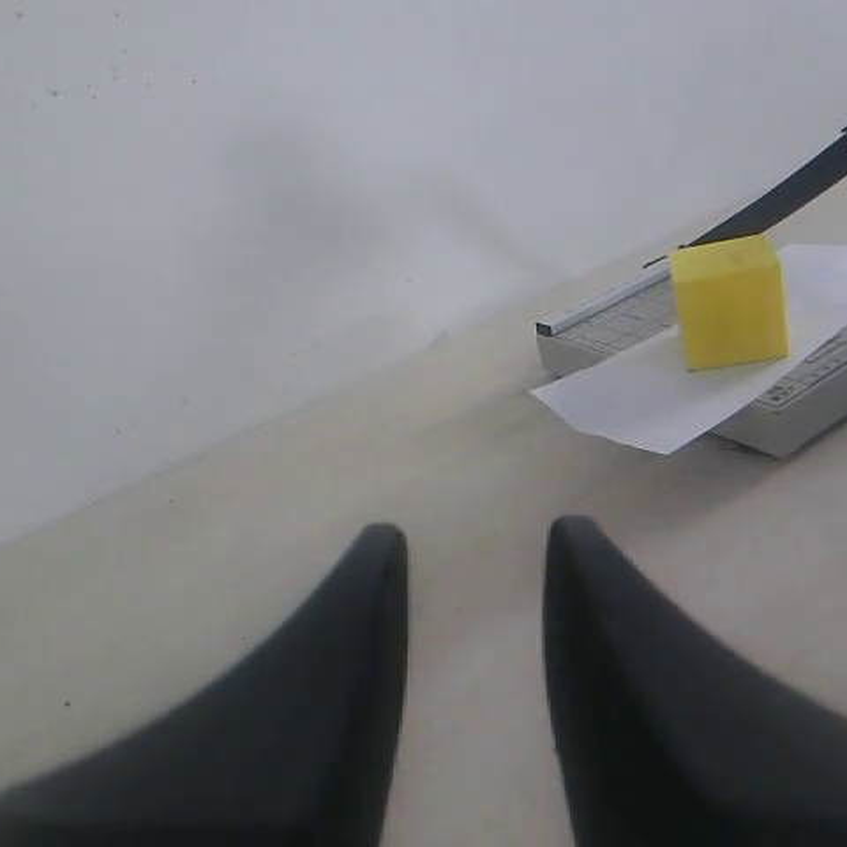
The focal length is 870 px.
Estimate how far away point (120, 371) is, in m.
0.662
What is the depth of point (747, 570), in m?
0.427
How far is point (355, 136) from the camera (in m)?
0.696
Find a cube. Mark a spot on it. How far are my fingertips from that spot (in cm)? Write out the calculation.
Where the fingertips would meet: pixel (488, 616), depth ~ 12.0 cm
Cube: pixel (727, 300), depth ~ 51.9 cm
Ahead = object depth - fingertip depth = 51.9 - 12.0 = 39.9 cm
Right of the fingertips ~ 14.8 cm
Down from the fingertips ~ -8.2 cm
Straight-line distance = sqrt(ahead**2 + right**2 + down**2) = sqrt(39.9**2 + 14.8**2 + (-8.2)**2) = 43.3 cm
